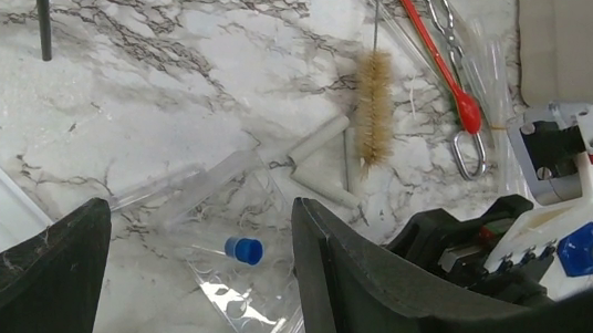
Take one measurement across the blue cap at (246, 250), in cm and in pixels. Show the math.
True size ≈ 2.1 cm
Endpoints: (224, 249), (262, 252)
Size in the image = √((262 - 224)² + (252 - 249)²) = 38 px
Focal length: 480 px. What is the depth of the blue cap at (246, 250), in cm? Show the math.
Distance from the camera = focal length · true size / size in the image = 480 · 2.1 / 38 = 26.5 cm
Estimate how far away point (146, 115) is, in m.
0.315
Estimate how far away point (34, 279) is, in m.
0.086
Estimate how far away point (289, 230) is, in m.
0.351
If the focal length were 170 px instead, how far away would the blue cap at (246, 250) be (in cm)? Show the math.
Distance from the camera = focal length · true size / size in the image = 170 · 2.1 / 38 = 9.4 cm
